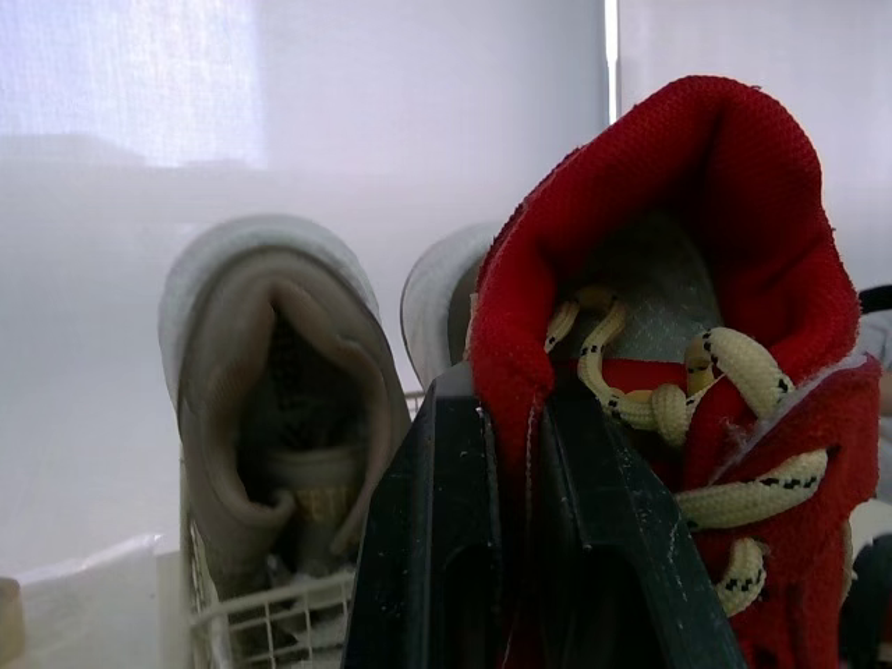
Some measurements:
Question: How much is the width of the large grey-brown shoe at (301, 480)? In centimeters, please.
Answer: 7.9 cm

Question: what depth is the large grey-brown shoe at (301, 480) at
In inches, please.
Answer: 7.9 in

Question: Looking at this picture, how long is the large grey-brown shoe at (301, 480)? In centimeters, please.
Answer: 13.4 cm

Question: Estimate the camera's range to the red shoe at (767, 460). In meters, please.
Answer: 0.071 m

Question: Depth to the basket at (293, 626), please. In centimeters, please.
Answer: 19.8 cm

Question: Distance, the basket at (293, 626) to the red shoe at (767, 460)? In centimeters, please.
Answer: 18.5 cm

